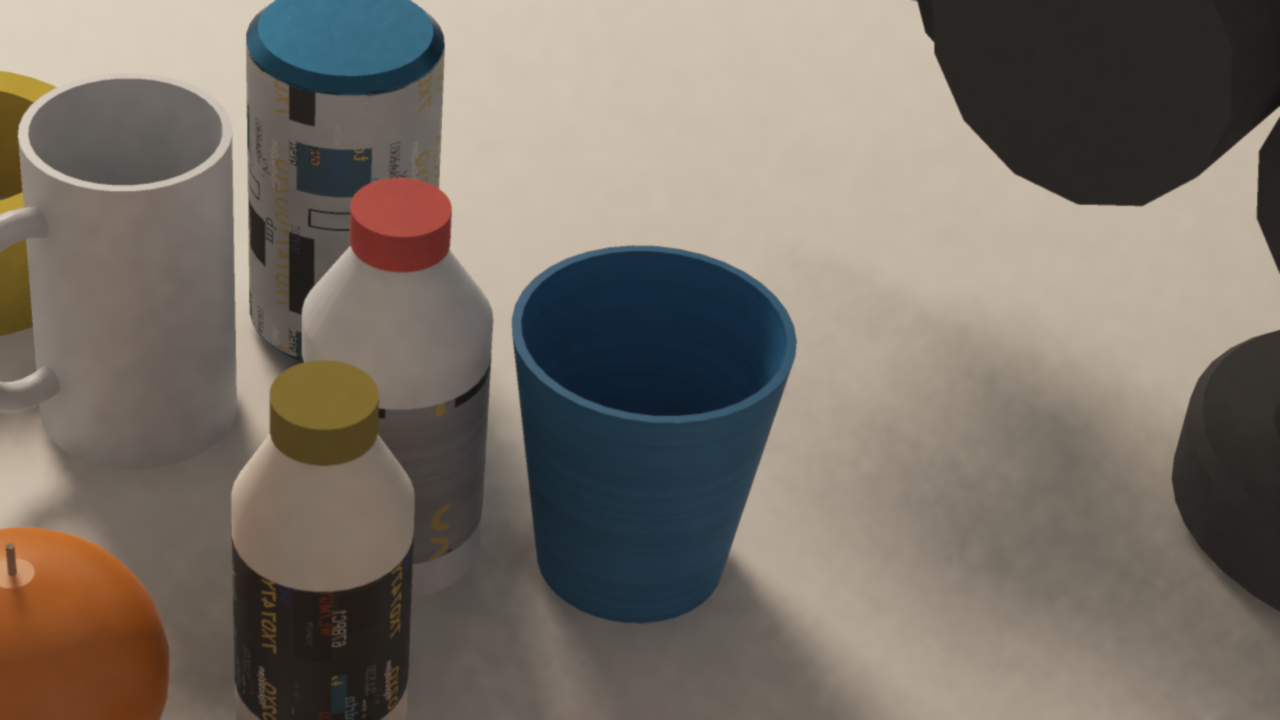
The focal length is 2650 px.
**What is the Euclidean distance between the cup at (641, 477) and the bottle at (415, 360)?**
7.6 centimeters.

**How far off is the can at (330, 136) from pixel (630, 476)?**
16.4 centimeters.

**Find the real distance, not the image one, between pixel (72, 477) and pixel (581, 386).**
17.3 centimeters.

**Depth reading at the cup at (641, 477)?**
79.4 centimeters.

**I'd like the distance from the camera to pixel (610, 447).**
78.7 centimeters.

